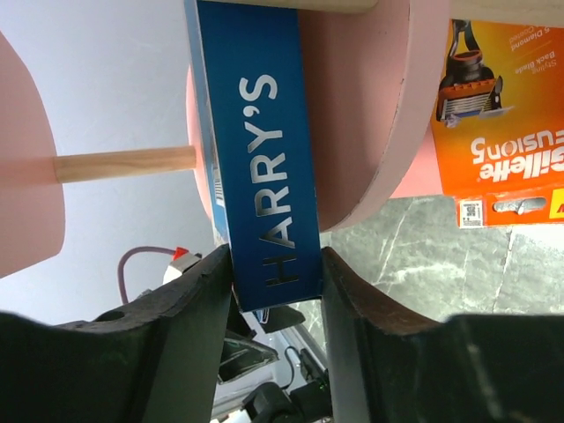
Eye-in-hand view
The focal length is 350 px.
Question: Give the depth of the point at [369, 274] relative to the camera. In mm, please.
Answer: 470 millimetres

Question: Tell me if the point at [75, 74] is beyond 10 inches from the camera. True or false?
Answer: true

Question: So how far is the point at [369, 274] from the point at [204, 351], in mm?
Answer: 403 millimetres

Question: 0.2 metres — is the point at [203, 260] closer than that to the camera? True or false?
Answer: true

